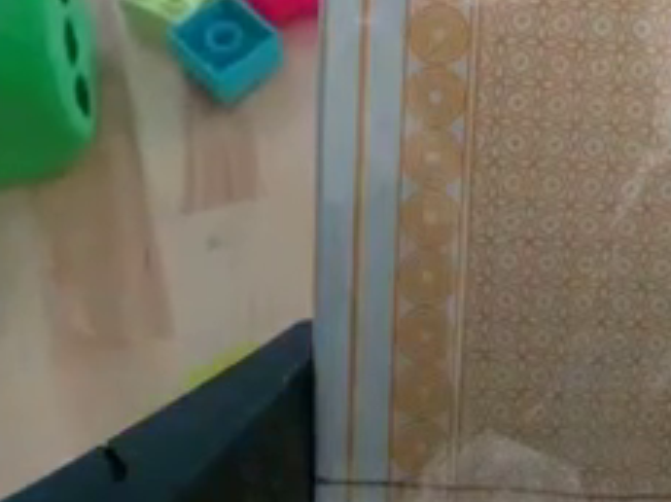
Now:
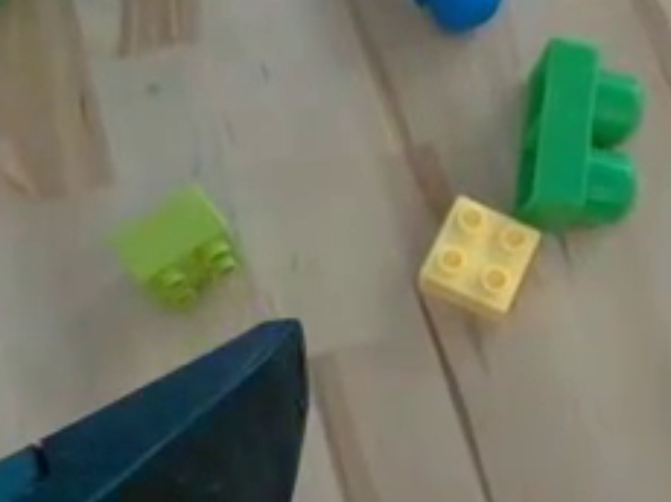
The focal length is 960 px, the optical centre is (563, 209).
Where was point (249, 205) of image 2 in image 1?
hidden
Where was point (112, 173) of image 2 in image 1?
[172, 326]
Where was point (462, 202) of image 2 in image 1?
hidden
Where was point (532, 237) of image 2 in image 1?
hidden
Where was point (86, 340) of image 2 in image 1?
hidden
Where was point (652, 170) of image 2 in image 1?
out of view
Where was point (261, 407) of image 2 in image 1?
on the gripper
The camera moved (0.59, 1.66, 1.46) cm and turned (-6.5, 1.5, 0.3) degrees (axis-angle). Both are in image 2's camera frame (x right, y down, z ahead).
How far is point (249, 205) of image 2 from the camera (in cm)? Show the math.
Same point in image 1: hidden, so can't triangulate
Estimated depth ≈ 33.8 cm
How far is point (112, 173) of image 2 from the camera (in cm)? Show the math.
Same point in image 1: (172, 326)
Lens distortion: small
Corrected for the turn = (172, 326) rotated by (6.5, -1.5, -0.3) degrees = (146, 219)
Shift in y = 219 - 173 = 46 px
Pixels from centre = 219 - 209 = 10 px
Depth = (focal length · move down - pixels from centre · move ahead) / shift = (960 · 1.66 - 10 · 1.46) / 46 = (1593.6 - 14.6) / 46 = 1579 / 46 = 34.3 cm
